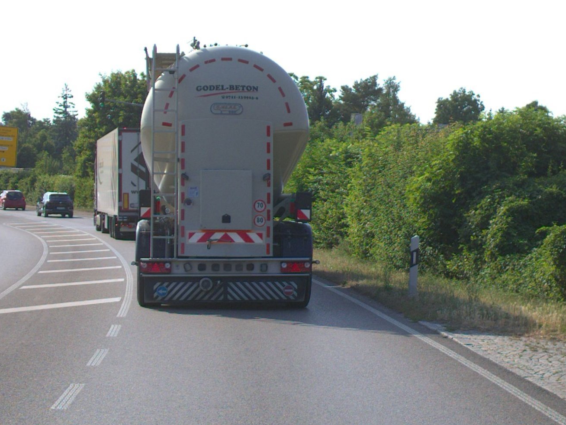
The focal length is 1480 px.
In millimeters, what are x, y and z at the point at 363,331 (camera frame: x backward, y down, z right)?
(-18055, 1441, 982)

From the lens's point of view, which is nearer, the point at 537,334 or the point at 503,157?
the point at 537,334

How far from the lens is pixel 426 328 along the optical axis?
18.6m

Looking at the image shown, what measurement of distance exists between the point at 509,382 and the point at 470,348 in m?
3.11

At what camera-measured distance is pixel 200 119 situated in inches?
825

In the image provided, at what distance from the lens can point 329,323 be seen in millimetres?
19038

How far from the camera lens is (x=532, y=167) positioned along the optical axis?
29.9 m

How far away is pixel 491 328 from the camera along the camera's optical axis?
18.1 metres

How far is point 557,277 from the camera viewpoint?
23943 mm

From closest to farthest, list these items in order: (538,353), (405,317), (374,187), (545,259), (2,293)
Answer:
(538,353) < (405,317) < (2,293) < (545,259) < (374,187)

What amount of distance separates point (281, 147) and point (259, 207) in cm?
97

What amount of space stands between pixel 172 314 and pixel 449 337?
173 inches

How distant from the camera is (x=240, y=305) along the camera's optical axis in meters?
21.8

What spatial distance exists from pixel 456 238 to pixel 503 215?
191 centimetres

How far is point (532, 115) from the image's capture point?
3070 centimetres

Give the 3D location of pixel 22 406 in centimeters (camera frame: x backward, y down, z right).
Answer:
(-1104, 143, -193)

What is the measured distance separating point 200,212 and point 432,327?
3935mm

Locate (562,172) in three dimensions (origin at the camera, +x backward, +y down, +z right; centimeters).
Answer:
(-2956, -80, 559)

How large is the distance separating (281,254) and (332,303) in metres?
2.39

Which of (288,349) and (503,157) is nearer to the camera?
(288,349)

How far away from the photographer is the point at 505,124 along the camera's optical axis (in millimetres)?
29697

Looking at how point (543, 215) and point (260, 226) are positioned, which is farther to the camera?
point (543, 215)

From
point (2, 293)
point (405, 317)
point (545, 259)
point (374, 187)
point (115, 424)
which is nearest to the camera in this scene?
point (115, 424)
